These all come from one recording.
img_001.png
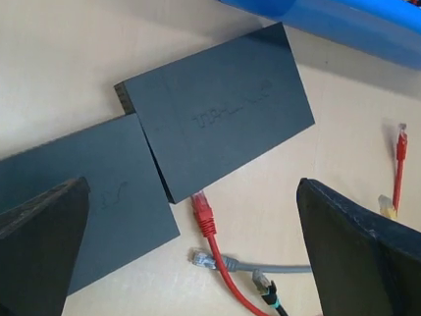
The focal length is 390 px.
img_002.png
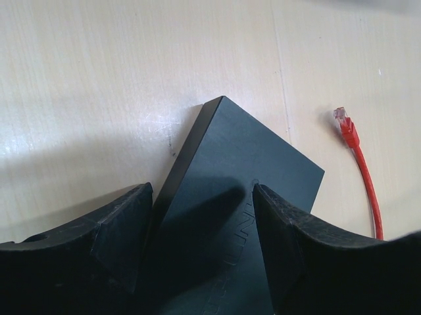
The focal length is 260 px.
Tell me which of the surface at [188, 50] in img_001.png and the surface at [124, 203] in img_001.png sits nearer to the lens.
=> surface at [124, 203] in img_001.png
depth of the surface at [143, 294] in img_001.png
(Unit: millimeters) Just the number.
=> 306
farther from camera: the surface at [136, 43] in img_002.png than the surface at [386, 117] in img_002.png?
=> No
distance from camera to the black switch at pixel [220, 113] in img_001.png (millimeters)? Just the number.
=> 308
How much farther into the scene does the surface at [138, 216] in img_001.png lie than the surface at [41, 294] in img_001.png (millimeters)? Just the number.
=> 168
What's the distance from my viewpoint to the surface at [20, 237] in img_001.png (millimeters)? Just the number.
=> 96
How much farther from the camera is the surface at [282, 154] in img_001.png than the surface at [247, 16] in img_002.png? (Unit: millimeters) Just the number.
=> 188
